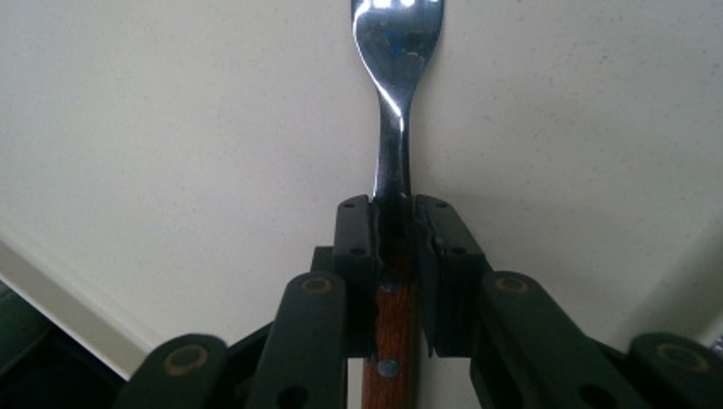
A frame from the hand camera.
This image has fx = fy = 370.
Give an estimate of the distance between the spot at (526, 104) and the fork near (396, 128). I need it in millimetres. About 35 mm.
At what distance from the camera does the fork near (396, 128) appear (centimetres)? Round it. About 10 cm.
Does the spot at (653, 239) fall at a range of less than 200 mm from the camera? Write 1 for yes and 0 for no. 1
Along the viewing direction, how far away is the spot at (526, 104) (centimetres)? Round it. About 10 cm.
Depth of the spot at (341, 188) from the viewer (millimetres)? About 121 mm.
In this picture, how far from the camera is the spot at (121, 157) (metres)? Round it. About 0.15 m.
